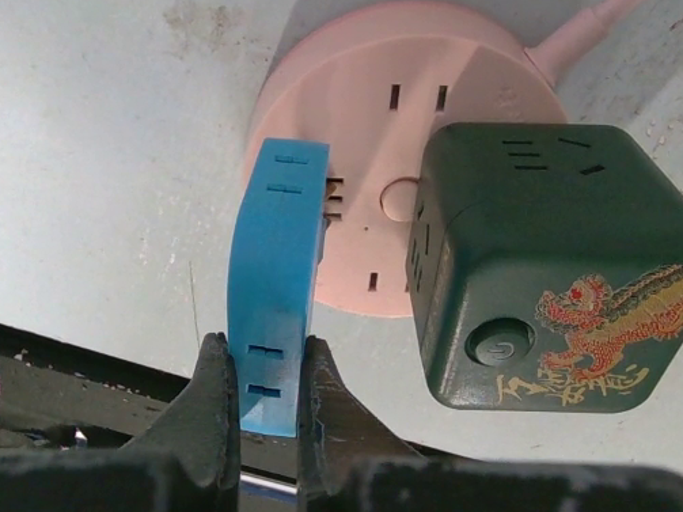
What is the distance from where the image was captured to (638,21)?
0.18 m

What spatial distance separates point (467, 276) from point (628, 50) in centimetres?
10.6

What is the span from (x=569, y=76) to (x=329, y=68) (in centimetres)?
8.1

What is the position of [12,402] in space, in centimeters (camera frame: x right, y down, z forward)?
(-17.3, 7.7, 28.7)

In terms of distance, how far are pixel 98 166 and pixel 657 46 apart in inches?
7.32

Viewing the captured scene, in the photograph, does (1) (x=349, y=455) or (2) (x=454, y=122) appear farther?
(2) (x=454, y=122)

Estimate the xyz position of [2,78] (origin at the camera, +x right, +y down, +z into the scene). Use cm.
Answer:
(-11.2, -5.9, 18.4)

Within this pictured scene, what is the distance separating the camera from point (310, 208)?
0.12 metres

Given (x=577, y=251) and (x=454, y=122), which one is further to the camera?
(x=454, y=122)

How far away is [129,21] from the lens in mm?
175

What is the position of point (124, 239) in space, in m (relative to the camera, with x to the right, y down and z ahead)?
(-0.087, -0.006, 0.227)

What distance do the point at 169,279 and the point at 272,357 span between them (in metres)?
0.13

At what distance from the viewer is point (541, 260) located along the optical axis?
0.12 m

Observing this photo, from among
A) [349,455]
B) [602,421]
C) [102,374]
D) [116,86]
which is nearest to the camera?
[349,455]

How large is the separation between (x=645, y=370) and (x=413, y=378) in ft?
0.48

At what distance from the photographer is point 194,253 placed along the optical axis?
0.762 feet

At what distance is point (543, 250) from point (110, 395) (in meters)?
0.24

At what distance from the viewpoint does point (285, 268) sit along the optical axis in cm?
11.2

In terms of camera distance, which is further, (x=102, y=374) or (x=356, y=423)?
(x=102, y=374)

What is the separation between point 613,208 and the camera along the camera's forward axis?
0.429 feet

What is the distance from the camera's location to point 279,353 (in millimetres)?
122

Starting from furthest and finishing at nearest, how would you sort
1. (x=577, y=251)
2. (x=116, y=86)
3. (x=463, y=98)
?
(x=116, y=86), (x=463, y=98), (x=577, y=251)

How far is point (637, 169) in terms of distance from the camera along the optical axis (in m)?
0.14
